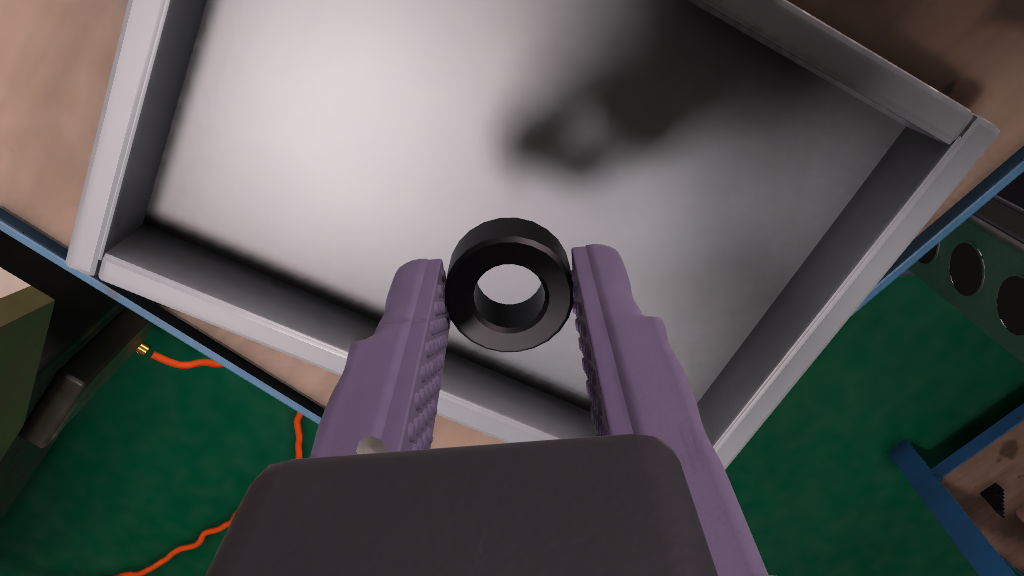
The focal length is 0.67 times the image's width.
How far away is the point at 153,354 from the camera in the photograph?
1296mm

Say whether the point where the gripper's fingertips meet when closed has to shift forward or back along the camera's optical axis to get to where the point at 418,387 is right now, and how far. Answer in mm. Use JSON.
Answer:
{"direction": "back", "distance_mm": 48}

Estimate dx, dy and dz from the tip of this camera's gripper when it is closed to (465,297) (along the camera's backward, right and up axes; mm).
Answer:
(10, -10, -3)

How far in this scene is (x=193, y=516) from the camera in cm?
161.3

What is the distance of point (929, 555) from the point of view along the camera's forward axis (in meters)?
1.672

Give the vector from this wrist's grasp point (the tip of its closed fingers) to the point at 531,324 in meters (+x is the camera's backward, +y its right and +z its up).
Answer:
(0.006, 0.005, -0.010)

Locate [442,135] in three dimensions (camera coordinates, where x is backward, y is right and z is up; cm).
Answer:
(-23.1, -2.3, 5.1)

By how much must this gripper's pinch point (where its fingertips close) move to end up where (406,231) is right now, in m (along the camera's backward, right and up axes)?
(-0.078, -0.037, 0.019)

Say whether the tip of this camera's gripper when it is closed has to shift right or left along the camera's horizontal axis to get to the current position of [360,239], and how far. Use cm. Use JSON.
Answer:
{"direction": "left", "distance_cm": 5.4}

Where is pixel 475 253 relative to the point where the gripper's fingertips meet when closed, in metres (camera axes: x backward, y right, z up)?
(0.015, -0.008, 0.007)

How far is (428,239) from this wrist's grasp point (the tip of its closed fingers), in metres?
0.086

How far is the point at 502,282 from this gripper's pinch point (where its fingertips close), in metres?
0.087

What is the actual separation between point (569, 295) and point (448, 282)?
28mm

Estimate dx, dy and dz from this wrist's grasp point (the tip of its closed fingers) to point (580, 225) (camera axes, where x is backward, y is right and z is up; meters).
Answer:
(-0.077, 0.025, 0.021)

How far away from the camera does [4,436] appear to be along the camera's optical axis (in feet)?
2.480

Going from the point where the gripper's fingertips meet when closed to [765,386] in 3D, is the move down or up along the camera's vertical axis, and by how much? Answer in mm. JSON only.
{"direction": "down", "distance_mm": 36}

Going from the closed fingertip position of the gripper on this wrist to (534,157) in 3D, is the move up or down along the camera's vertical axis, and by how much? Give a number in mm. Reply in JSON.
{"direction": "up", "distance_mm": 43}

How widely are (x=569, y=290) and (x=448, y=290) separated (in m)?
0.028

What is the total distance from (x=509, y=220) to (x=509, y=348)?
3.0 cm

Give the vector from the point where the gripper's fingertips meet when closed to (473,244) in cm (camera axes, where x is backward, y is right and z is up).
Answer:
(1.4, -0.8, 0.9)
